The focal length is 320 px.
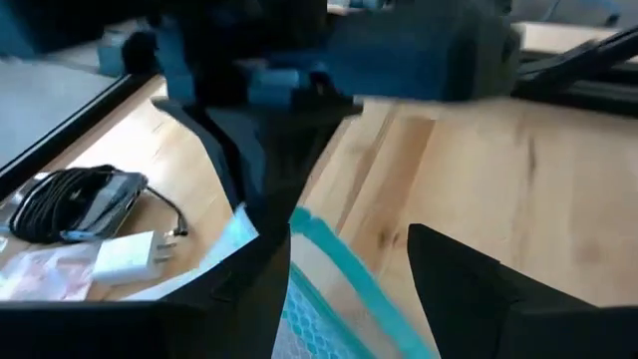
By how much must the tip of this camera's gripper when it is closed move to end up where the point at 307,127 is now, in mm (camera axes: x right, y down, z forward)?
(-15, -39, 10)

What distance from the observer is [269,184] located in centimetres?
13.4

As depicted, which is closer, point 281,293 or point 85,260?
point 281,293

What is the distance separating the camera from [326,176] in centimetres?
33.1

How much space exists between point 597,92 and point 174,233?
0.460 meters

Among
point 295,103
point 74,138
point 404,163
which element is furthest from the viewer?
point 74,138

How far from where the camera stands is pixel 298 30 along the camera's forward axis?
0.361 ft

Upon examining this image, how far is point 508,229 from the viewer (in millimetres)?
272

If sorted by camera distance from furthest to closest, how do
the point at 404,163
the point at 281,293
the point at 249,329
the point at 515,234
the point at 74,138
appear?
the point at 74,138 → the point at 404,163 → the point at 515,234 → the point at 281,293 → the point at 249,329

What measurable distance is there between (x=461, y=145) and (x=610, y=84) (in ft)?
0.599

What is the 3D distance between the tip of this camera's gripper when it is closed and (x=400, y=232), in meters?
0.183

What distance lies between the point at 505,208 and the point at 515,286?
9.94 inches

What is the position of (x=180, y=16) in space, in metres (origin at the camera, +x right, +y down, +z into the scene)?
(-0.049, -0.058, 0.112)

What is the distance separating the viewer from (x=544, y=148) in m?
0.325

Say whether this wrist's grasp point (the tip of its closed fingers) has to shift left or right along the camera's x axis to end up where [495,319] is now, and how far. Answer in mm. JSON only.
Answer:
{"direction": "right", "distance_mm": 24}

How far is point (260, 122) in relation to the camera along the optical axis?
11.1 cm

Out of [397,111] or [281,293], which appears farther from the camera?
[397,111]

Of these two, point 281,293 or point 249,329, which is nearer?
point 249,329

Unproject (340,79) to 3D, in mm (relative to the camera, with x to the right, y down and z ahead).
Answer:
(5, -27, 83)

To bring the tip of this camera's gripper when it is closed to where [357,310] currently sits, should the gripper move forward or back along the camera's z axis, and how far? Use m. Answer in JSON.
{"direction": "forward", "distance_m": 0.133}

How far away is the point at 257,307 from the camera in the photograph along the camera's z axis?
0.068 m

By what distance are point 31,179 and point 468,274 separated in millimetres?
458

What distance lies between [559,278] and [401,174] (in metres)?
0.153

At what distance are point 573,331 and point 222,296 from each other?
5.6cm

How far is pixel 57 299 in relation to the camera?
277 mm

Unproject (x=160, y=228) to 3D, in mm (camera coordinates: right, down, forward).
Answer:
(-155, 45, 309)

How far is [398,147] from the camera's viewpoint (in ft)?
1.138
